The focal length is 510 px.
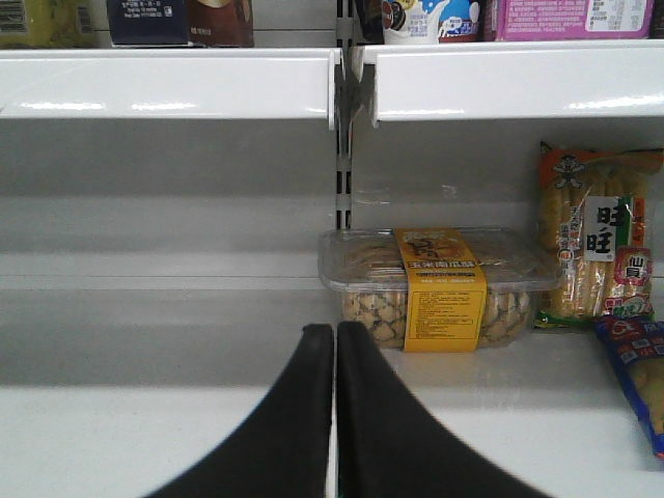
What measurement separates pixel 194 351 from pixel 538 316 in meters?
0.37

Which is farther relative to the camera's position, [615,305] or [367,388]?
[615,305]

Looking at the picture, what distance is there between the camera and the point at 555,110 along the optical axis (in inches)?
8.51

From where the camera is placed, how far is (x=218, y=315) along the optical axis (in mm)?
601

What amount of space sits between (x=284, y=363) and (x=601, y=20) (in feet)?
1.27

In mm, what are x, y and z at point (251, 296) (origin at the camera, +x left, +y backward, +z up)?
(102, -643, -81)

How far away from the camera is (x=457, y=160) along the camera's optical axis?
595 millimetres

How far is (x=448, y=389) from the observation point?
1.532 ft

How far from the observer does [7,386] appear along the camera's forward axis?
1.588 feet

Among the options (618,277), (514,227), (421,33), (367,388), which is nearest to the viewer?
(367,388)

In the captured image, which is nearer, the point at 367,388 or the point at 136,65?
the point at 367,388

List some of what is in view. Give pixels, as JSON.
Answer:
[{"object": "clear tub", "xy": [436, 285]}]

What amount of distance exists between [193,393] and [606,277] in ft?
1.42

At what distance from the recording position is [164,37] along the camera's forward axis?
0.858ft

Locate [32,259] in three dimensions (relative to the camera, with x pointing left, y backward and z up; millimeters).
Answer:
(382, -659, -36)

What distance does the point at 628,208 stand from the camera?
1.774 feet

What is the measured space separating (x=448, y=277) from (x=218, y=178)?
0.30 meters

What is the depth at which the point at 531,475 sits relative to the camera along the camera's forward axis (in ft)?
1.22
